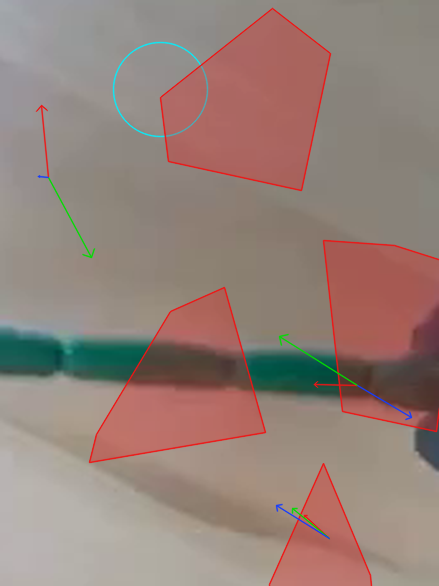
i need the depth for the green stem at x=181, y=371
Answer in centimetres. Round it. 12 centimetres or so.
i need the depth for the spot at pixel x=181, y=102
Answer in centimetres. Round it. Close to 12 centimetres.
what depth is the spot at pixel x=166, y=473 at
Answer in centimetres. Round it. The spot at pixel x=166, y=473 sits about 12 centimetres away.
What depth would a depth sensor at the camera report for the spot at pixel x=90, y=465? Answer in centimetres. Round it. Around 12 centimetres.
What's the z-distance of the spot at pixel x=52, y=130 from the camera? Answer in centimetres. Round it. Somewhere near 12 centimetres.
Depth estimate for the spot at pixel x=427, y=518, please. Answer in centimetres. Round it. That's 13 centimetres.
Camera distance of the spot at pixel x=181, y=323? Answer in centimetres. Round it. 12 centimetres or so.
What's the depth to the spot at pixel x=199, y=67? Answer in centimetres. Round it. Close to 12 centimetres.
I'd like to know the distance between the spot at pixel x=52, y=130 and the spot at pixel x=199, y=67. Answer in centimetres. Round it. I get 2 centimetres.
